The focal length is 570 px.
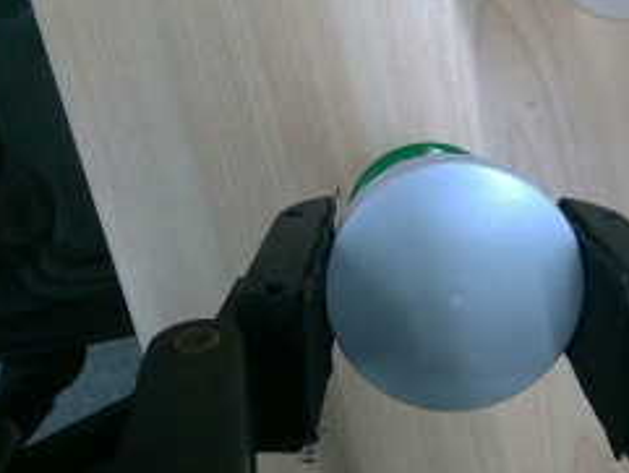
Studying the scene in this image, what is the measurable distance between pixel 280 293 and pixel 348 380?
0.397ft

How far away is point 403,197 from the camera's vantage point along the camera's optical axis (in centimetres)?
8.4

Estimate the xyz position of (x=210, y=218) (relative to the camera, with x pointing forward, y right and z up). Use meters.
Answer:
(0.183, -0.032, 0.006)

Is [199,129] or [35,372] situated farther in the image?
[35,372]

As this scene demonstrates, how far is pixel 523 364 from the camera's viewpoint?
0.087 meters

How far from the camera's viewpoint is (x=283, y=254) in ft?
0.277

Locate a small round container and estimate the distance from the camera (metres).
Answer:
(452, 280), 0.085 metres

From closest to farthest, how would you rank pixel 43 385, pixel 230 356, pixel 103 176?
pixel 230 356 → pixel 103 176 → pixel 43 385

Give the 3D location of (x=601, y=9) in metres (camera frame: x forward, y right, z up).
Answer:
(0.159, 0.087, 0.069)

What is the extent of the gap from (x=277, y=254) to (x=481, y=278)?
0.031 meters

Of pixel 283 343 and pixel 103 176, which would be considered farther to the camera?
pixel 103 176

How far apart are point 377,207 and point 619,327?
1.50 inches

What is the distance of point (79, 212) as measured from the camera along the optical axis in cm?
28.4

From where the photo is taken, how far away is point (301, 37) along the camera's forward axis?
0.560ft

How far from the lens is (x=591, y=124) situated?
0.166 meters

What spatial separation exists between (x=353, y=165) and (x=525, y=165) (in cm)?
5.4

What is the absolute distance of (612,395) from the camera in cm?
7.6

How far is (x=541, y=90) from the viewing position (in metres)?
0.166
